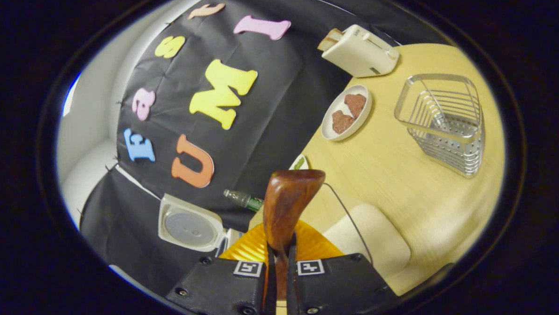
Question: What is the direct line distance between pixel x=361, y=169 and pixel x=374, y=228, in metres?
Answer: 0.144 metres

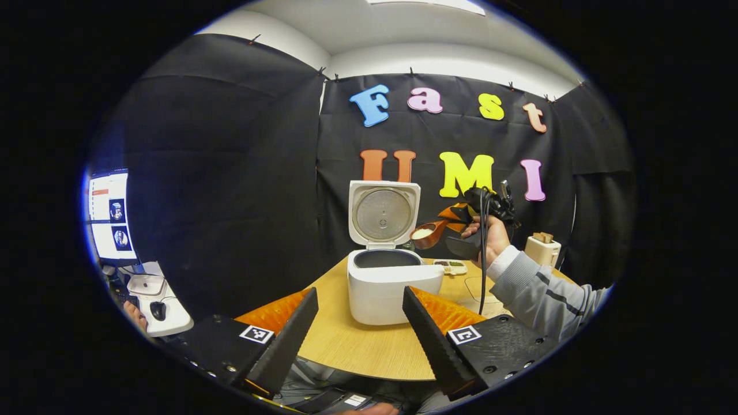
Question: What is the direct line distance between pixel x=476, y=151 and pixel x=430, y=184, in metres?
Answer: 0.352 metres

